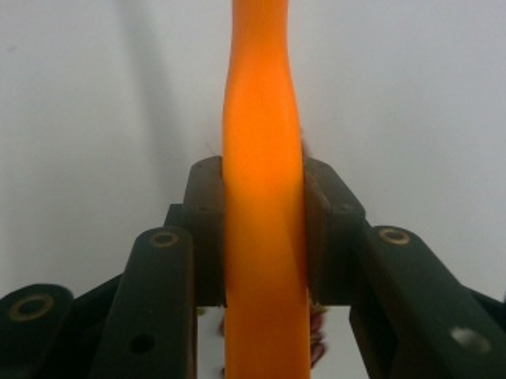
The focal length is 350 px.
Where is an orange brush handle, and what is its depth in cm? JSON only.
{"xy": [268, 354], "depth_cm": 8.4}
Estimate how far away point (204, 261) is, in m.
0.078
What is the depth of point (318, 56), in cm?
22.2
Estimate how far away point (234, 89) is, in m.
0.082
